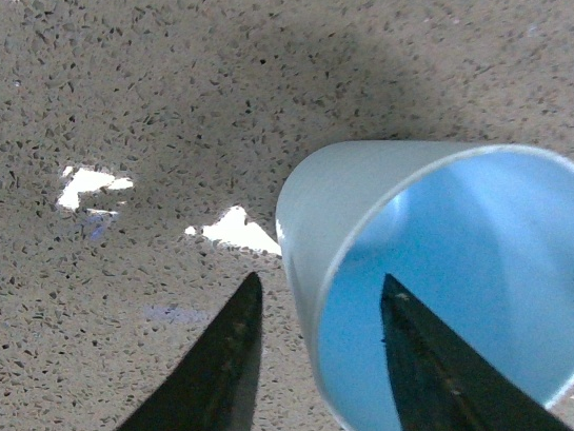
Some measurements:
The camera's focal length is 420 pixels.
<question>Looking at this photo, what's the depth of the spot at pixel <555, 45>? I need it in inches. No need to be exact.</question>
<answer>7 inches</answer>
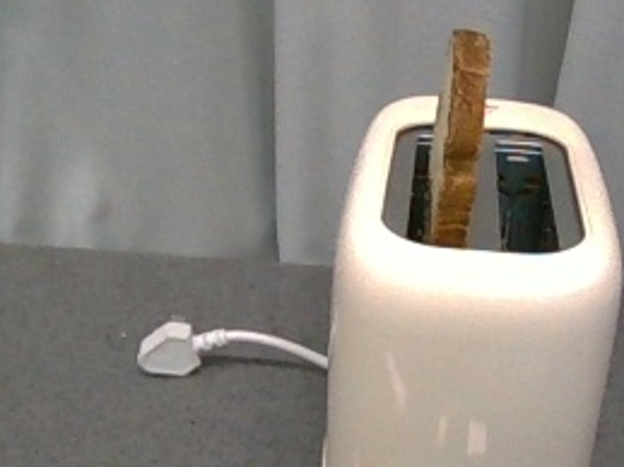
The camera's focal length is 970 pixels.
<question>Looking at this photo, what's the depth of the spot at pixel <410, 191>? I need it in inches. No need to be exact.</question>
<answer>18 inches</answer>
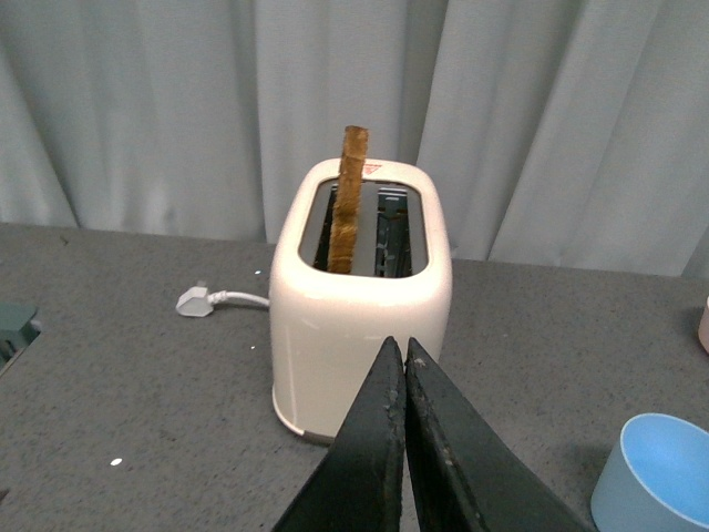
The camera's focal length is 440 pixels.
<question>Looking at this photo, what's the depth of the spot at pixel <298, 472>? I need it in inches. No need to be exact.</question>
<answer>14 inches</answer>
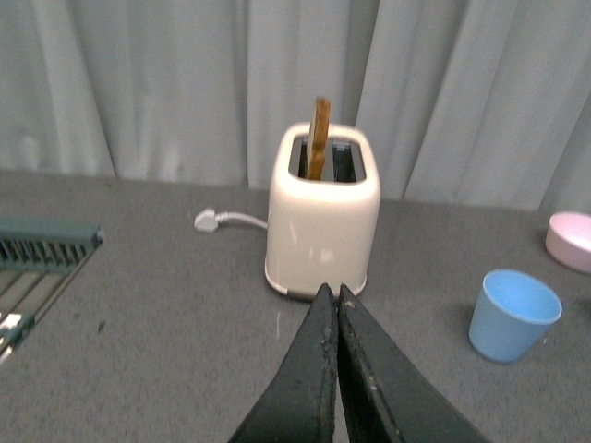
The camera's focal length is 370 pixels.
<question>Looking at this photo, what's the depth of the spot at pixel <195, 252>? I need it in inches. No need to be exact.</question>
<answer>22 inches</answer>
